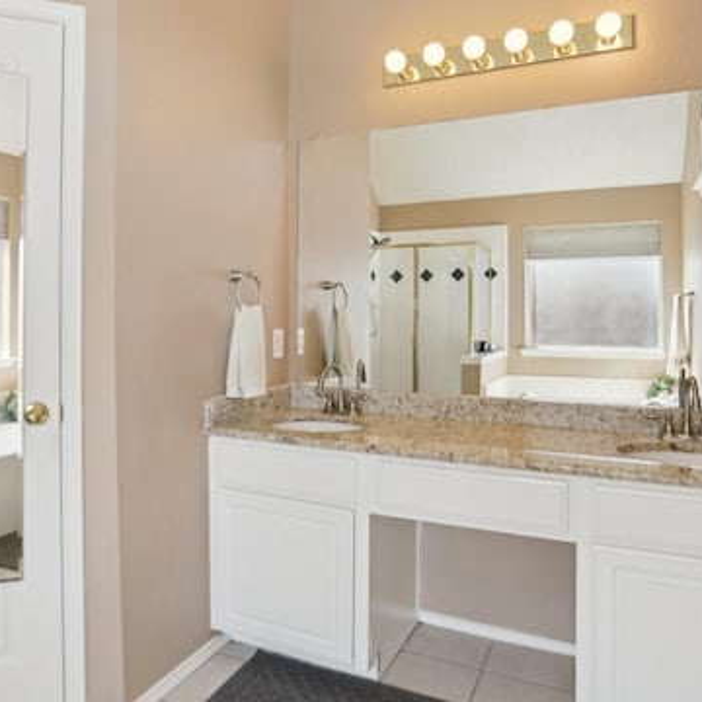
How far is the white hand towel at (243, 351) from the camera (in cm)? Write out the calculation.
Edges: (246, 304), (246, 398)
Physical size: about 34.9 cm
Size in the image = 398 - 304 = 94 px
Focal length: about 630 px
Depth = focal length * physical size / size in the image = 630 * 34.9 / 94 = 233.9 cm
